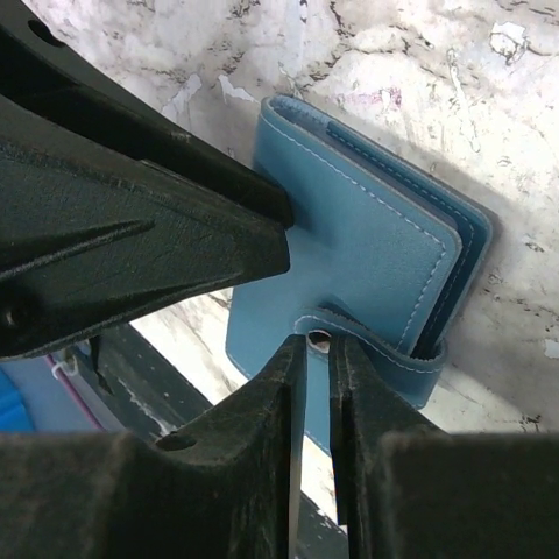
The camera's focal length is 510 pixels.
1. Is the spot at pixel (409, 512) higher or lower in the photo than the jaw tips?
lower
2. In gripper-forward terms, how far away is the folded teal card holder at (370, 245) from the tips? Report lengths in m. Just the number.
0.011
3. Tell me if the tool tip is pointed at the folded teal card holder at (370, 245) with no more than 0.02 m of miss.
no
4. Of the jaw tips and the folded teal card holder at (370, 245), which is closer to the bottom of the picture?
the jaw tips
